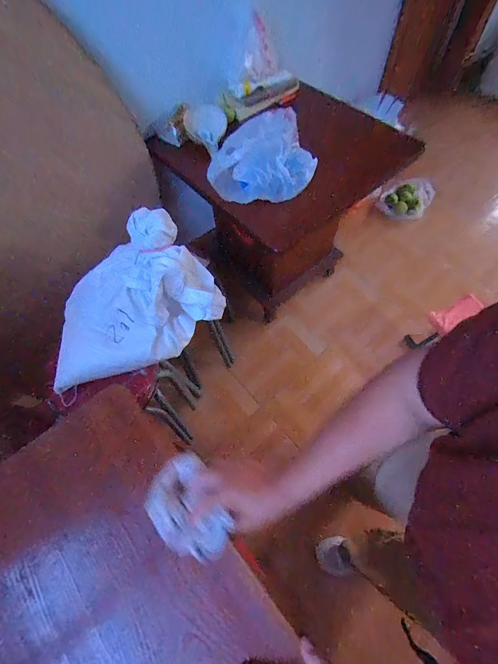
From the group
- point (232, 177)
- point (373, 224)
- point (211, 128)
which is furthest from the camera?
point (373, 224)

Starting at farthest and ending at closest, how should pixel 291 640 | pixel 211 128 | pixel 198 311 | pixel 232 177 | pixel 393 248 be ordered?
pixel 393 248, pixel 211 128, pixel 232 177, pixel 198 311, pixel 291 640

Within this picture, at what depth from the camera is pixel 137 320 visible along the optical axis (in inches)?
29.13

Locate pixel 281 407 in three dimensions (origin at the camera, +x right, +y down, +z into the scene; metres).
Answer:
(0.137, 0.320, 1.320)

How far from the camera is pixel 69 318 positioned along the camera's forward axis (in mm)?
736

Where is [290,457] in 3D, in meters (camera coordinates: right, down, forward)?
(0.171, 0.520, 1.299)

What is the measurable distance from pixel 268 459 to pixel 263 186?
0.980 metres

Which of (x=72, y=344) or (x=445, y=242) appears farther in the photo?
(x=445, y=242)

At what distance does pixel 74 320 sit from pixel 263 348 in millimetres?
896

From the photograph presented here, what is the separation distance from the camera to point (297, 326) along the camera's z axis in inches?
57.77

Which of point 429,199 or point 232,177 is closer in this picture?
point 232,177

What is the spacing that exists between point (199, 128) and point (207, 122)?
0.033 m

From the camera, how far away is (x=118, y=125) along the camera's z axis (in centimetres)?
94.5

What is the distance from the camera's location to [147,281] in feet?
2.267

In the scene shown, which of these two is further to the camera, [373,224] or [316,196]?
[373,224]

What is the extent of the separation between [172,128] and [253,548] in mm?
1055

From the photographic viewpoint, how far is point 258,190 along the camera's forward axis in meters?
0.825

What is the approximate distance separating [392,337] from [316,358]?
0.363 m

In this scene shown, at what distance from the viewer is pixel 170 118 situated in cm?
90.4

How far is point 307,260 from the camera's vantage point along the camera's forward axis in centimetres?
122.6

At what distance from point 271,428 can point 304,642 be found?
94.7 centimetres

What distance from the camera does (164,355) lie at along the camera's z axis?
767 mm

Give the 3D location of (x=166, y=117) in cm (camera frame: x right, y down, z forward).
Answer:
(-23.7, -61.9, 90.5)
